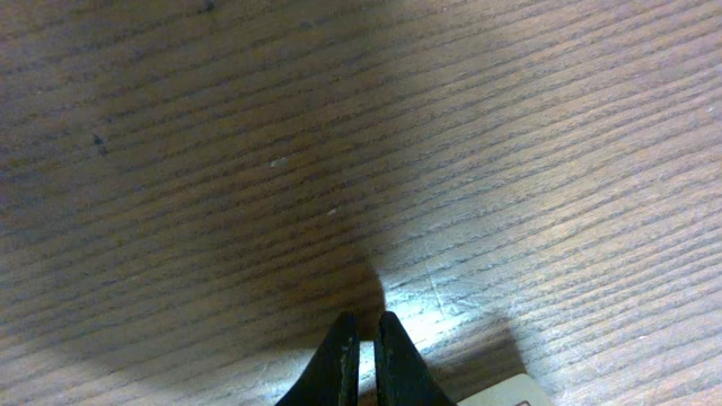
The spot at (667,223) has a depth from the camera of 10 centimetres.
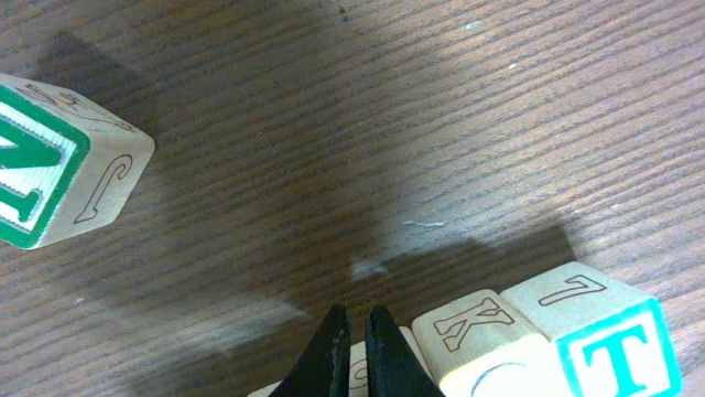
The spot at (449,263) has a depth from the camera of 12 centimetres.
